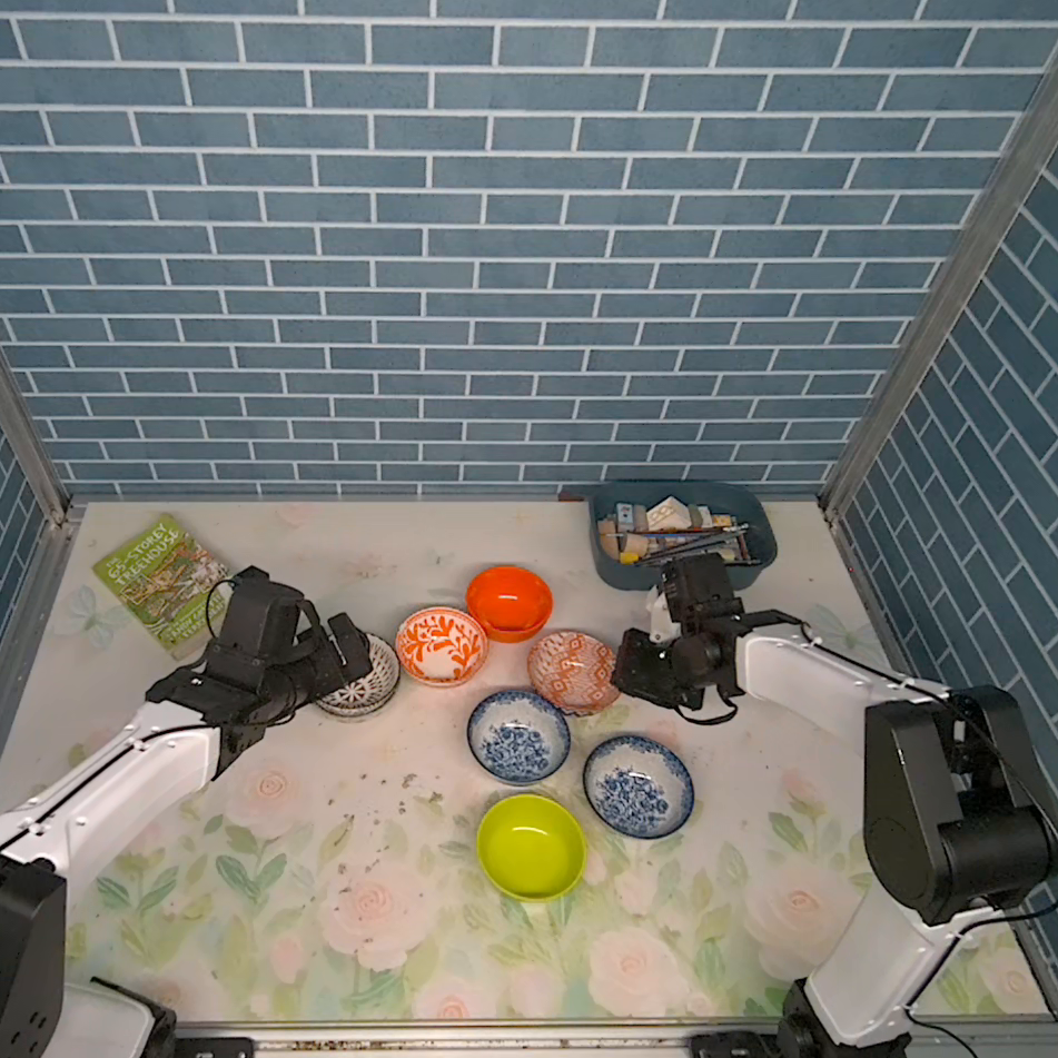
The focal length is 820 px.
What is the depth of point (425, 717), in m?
0.998
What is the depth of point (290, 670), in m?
0.749
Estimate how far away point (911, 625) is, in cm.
109.8
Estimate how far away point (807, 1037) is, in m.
0.666
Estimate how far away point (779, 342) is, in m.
1.067
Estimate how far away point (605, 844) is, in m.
0.899
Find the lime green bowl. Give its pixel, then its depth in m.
(534, 848), 0.893 m
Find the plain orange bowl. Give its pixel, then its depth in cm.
(507, 603), 108.0 cm
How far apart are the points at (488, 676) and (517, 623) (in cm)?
8.3
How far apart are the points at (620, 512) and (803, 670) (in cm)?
57.4
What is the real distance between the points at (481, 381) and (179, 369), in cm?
40.4
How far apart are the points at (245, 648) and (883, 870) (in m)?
0.484
